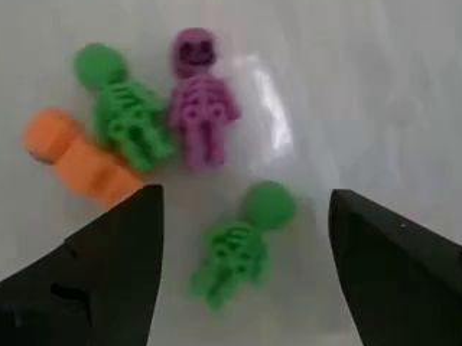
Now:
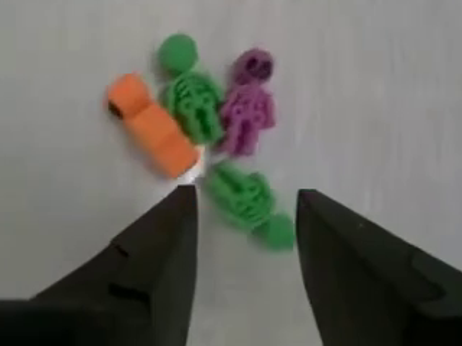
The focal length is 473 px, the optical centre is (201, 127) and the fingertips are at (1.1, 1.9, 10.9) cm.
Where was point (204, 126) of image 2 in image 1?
[142, 146]
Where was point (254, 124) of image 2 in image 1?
[216, 121]
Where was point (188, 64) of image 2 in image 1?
[110, 75]
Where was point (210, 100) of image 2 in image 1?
[142, 113]
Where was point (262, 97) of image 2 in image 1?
[214, 86]
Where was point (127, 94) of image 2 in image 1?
[45, 134]
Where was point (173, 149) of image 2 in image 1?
[107, 186]
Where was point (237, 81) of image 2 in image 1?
[179, 75]
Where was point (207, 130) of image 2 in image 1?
[147, 151]
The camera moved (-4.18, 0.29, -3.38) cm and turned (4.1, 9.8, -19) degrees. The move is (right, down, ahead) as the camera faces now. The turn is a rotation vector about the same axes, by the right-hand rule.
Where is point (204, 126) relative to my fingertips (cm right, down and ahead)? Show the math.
Match in image 1: (142, 146)
Lens distortion: small
Without the rotation = (142, 146) rotated by (-4.1, -9.8, 19) degrees = (49, 146)
Shift in x = 49 - 204 = -155 px
Pixels from centre = 49 - 201 = -152 px
Depth = (focal length · move right - pixels from centre · move ahead) / shift = (473 · (-4.18) - (-152) · (-3.38)) / (-155) = (-1977.14 - 513.76) / (-155) = -2490.9 / (-155) = 16.1 cm
Right of the camera = (x - centre x) · depth / focal length = (204 - 201) · 16.1 / 473 = 0.1 cm
Down from the camera = (y - centre y) · depth / focal length = (126 - 127) · 16.1 / 473 = 0.0 cm
Offset = (right, down, depth) - fingertips = (0.1, 0.0, 16.1) - (1.1, 1.9, 10.9) = (-1.0, -1.9, 5.2) cm
Would closing now pinch that exact spot? no
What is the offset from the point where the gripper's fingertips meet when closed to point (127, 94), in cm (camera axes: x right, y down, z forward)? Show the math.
Match in image 1: (45, 134)
Lens distortion: small
Without the rotation = (45, 134) rotated by (-4.1, -9.8, 19) degrees = (-48, 100)
Shift in x = -48 - 127 = -175 px
Pixels from centre = -48 - 201 = -249 px
Depth = (focal length · move right - pixels from centre · move ahead) / shift = (473 · (-4.18) - (-249) · (-3.38)) / (-175) = (-1977.14 - 841.62) / (-175) = -2818.76 / (-175) = 16.1 cm
Right of the camera = (x - centre x) · depth / focal length = (127 - 201) · 16.1 / 473 = -2.5 cm
Down from the camera = (y - centre y) · depth / focal length = (94 - 127) · 16.1 / 473 = -1.1 cm
Offset = (right, down, depth) - fingertips = (-2.5, -1.1, 16.1) - (1.1, 1.9, 10.9) = (-3.6, -3.0, 5.2) cm
Would closing now pinch that exact spot? no
